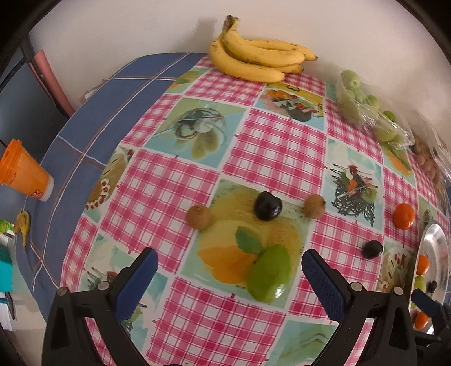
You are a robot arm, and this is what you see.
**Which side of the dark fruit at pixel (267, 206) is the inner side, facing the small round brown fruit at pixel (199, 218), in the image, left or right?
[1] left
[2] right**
[1]

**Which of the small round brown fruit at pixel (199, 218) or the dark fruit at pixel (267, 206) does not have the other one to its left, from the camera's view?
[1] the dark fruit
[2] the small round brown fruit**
[2]

